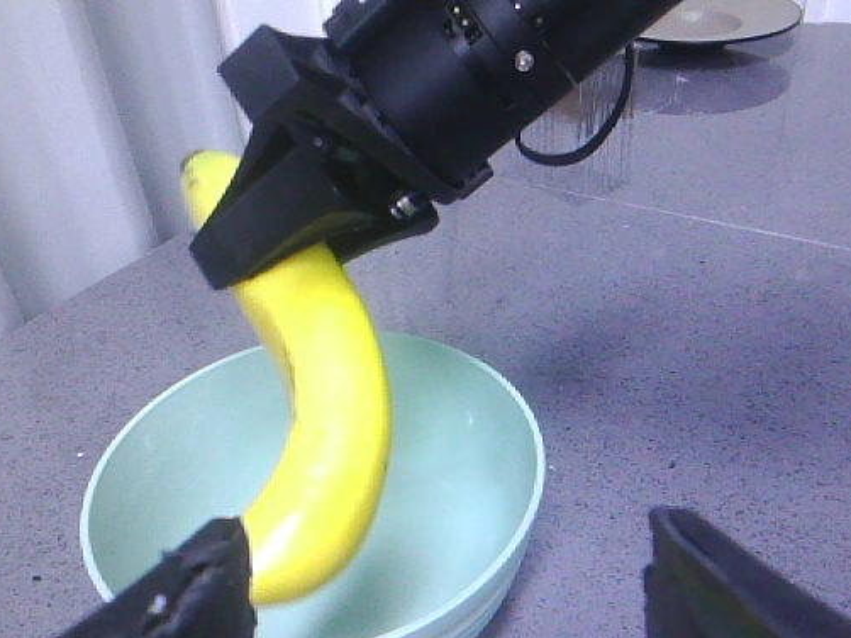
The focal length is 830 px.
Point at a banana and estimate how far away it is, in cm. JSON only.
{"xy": [309, 518], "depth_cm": 25.9}
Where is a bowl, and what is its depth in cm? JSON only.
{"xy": [429, 577], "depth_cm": 40.2}
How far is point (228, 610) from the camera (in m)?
0.102
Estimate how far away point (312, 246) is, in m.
0.289
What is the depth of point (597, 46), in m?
0.257
